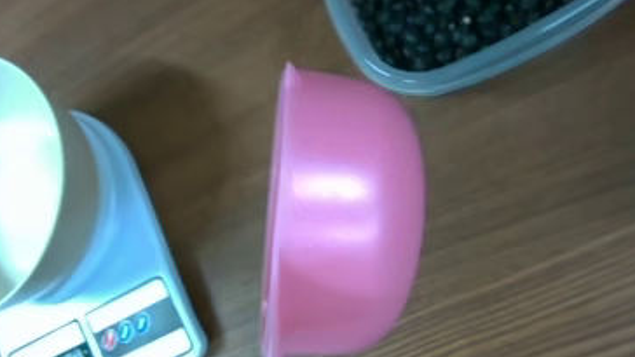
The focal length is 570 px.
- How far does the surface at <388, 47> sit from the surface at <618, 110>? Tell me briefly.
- The real-world distance between the surface at <618, 110> and the surface at <388, 47> is approximately 5.5 inches.
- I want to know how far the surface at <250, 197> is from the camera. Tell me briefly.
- Relative to the camera, the surface at <250, 197> sits at a depth of 15.3 inches.
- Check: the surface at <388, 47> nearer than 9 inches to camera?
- No
